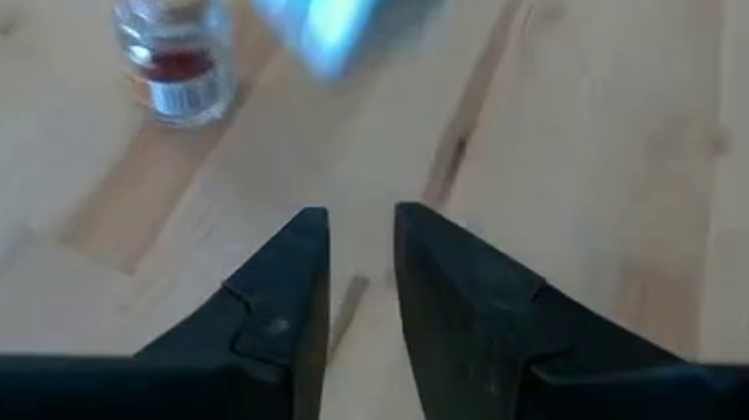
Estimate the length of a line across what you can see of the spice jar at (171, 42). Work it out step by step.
Actual size ≈ 3.8 cm
Endpoints: (124, 54), (230, 28)
Size in pixels = sqrt((230 - 124)^2 + (54 - 28)^2) = 109 px
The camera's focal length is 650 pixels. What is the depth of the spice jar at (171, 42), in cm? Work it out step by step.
Depth = focal length * actual size / size in pixels = 650 * 3.8 / 109 = 22.7 cm
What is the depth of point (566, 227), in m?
0.232
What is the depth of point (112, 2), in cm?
28.9
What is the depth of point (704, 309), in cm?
21.6
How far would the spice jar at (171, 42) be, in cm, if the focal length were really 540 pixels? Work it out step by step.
Depth = focal length * actual size / size in pixels = 540 * 3.8 / 109 = 18.8 cm
